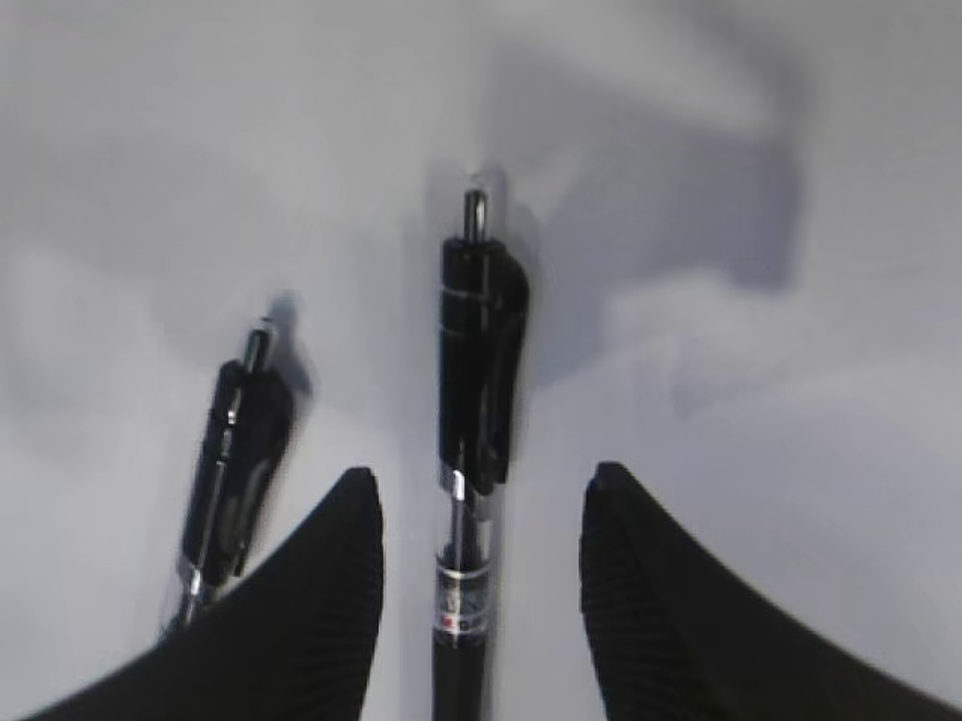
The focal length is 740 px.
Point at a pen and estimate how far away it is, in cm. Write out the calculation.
Position in the image: (251, 406)
Edges: (195, 472), (265, 489)
Apparent size = √((265 − 195)² + (489 − 472)²) = 72 px
Actual size ≈ 1.4 cm
Depth = focal length × actual size / apparent size = 740 × 1.4 / 72 = 14.4 cm
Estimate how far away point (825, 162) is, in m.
0.13
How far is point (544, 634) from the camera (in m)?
0.17
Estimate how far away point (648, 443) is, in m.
0.15
